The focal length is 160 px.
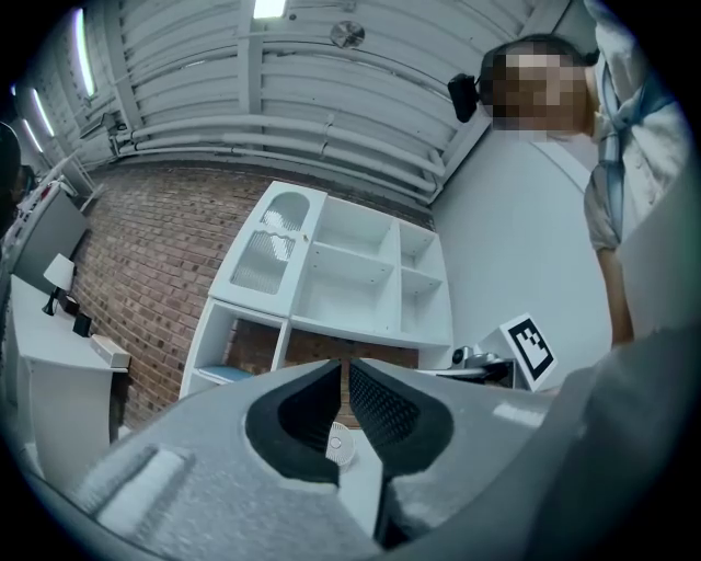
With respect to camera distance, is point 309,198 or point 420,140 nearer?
point 309,198

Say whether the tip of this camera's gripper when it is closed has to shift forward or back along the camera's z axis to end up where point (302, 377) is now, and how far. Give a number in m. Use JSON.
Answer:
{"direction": "back", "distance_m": 0.032}

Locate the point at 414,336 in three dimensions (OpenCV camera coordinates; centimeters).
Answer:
(27.0, 23.9, 62.2)

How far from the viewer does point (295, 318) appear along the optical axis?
1.750ft

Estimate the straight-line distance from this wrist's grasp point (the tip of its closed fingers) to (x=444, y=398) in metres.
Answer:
0.064

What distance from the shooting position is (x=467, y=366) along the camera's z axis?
0.128 m

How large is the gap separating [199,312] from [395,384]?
1022 mm

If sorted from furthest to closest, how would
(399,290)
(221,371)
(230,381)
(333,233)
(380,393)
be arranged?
(333,233), (399,290), (221,371), (230,381), (380,393)

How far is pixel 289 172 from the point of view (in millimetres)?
1303

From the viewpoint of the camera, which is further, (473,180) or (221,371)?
(473,180)

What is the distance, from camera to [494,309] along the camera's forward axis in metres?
0.767

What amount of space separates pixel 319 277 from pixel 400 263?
0.422 metres

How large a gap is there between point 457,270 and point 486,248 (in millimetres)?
278

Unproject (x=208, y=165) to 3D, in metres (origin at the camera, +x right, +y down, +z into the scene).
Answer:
(-1.335, -1.078, 1.122)

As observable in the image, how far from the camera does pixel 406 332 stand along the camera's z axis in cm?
85.7

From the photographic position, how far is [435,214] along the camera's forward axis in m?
1.486

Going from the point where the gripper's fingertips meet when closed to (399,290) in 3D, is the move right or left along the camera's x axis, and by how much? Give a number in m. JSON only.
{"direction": "right", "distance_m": 0.214}

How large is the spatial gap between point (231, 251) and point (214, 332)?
311mm

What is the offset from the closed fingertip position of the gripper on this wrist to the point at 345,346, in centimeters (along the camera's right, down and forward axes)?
(-2.0, 30.7, 71.7)

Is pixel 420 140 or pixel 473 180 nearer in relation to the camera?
pixel 473 180

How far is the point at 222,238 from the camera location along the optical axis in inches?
35.15

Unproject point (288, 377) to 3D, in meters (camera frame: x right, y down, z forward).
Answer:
(-0.031, 0.053, 0.077)

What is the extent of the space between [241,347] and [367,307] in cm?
67.4

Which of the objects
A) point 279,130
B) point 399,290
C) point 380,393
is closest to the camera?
point 380,393

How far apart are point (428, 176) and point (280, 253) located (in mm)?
1416

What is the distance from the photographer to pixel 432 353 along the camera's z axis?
750 millimetres

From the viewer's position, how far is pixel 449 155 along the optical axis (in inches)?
44.47
